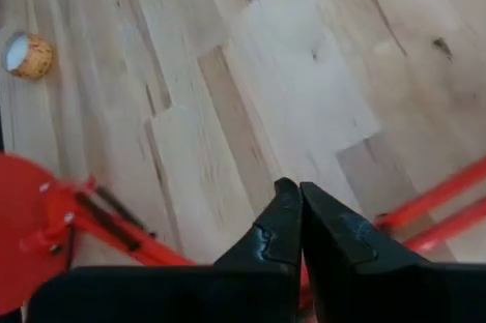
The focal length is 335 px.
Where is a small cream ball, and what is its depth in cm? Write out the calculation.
Pixel: (28, 55)
Edge pixels: (6, 48), (52, 64)
Size in the image = √((52 − 6)² + (64 − 48)²) = 49 px
Real size ≈ 6.1 cm
Distance from the camera = focal length × real size ÷ size in the image = 335 × 6.1 ÷ 49 = 41.7 cm
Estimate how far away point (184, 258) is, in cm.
31.4
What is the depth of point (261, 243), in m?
0.065
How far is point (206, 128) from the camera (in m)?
0.334
